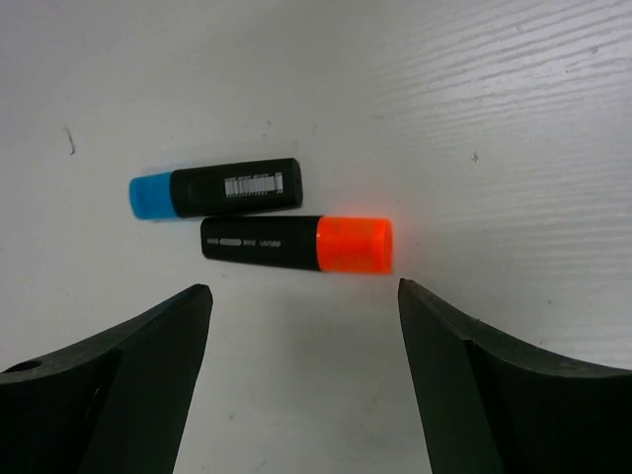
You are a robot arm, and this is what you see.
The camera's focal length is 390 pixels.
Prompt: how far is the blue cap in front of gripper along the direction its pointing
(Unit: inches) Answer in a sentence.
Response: Depth-wise, along the approach, the blue cap lies in front of the fingers by 3.1 inches.

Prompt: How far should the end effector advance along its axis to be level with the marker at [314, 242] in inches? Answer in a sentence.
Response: The approach-axis offset between the TCP and the marker at [314, 242] is 1.4 inches.

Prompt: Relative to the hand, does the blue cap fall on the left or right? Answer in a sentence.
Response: To reach the blue cap, the hand has to go left.

